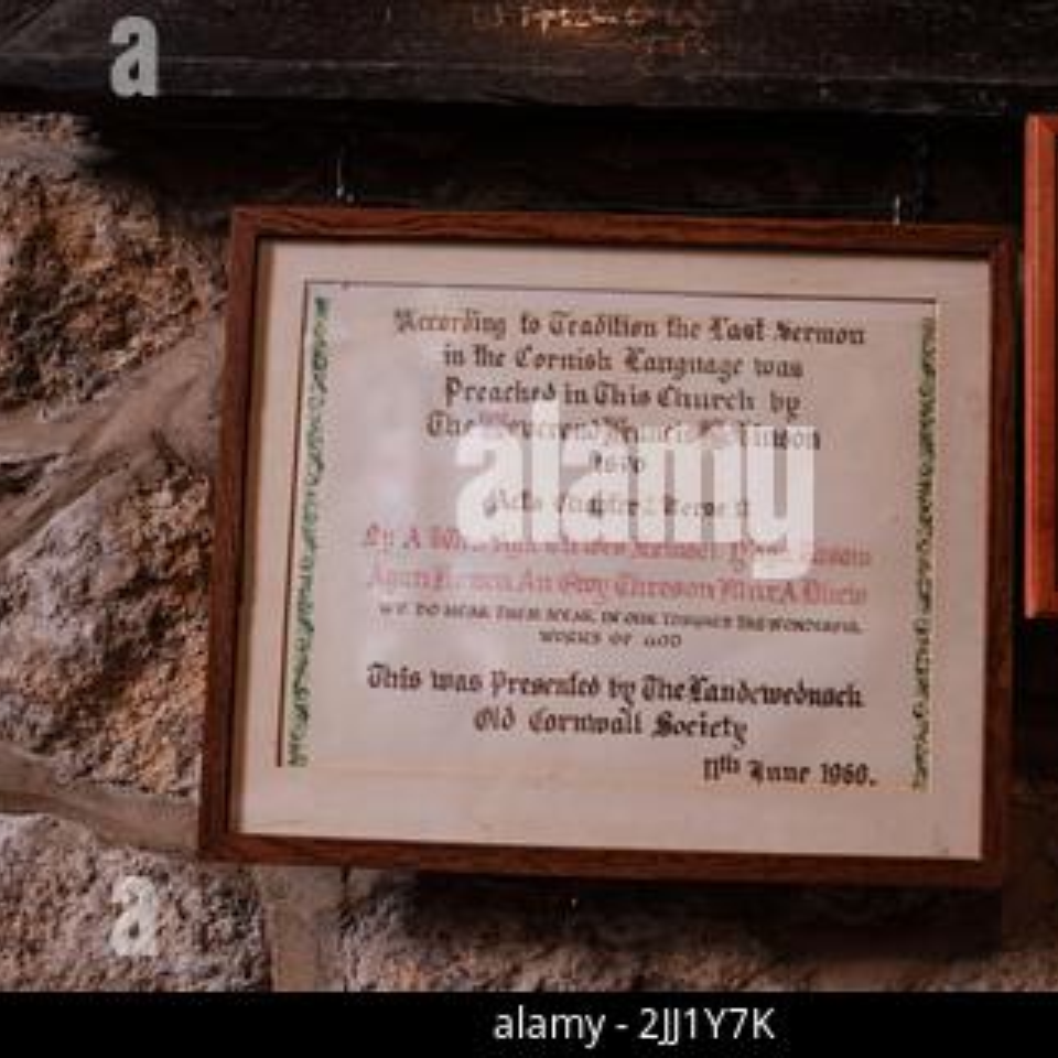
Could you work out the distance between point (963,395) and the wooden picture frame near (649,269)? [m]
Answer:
It comes to 0.20 m.
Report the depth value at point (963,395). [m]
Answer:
Point (963,395) sits about 1.36 m away.
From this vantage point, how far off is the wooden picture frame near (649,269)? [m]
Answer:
About 1.38 m.
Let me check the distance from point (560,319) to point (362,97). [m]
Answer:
The distance is about 0.18 m.
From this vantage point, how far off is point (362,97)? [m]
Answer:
Looks like 1.37 m.
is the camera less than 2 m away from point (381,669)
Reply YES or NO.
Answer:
YES
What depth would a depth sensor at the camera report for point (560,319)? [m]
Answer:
Around 1.37 m.
